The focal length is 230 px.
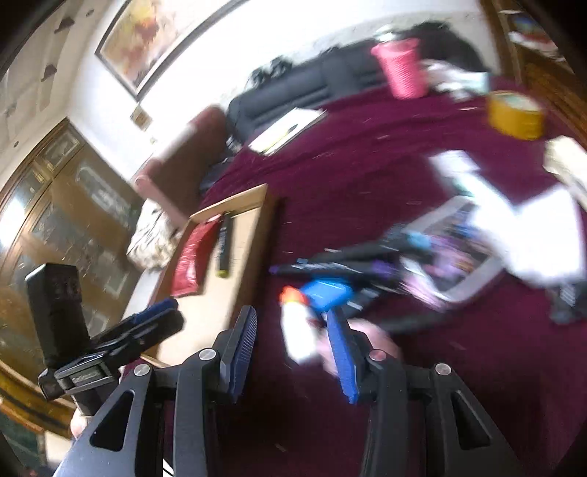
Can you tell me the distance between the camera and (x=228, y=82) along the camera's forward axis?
1.411 metres

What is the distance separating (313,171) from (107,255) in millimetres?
3113

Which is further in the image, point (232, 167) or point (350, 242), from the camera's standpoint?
point (232, 167)

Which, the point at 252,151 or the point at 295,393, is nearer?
the point at 295,393

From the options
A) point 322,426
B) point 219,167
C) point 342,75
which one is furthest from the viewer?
point 219,167

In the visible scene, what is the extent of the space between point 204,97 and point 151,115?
0.718 meters

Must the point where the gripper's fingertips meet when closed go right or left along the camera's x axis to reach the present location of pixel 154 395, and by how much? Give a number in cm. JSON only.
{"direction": "left", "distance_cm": 4.8}

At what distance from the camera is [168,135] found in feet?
6.381

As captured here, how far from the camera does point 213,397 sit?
62 millimetres

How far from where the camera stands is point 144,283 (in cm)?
241.3

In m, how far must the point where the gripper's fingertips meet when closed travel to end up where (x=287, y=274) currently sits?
0.136

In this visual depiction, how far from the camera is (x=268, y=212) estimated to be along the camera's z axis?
0.347 m

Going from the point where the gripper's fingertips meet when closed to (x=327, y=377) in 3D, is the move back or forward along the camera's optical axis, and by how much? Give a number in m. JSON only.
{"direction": "forward", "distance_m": 0.050}

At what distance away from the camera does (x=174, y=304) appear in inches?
6.14

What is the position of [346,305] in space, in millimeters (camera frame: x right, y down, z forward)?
(52, 49, 199)

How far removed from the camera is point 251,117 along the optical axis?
1.424 metres

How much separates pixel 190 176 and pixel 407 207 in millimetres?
1480

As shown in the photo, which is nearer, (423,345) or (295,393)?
(423,345)

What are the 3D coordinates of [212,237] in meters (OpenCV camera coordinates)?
(-0.139, -0.026, 0.390)

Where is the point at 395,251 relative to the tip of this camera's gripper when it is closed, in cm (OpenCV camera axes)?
(8.3, -3.6, 3.5)

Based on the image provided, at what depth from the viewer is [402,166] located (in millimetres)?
278

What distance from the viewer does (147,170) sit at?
3.633 feet

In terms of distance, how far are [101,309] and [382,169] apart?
10.698 ft

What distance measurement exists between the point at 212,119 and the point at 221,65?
1.622 ft

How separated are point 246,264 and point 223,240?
0.387 feet

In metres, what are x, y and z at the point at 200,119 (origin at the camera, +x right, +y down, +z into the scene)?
(-0.691, -1.030, 1.437)

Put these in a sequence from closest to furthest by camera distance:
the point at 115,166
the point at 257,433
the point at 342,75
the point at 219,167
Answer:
the point at 257,433 → the point at 342,75 → the point at 219,167 → the point at 115,166
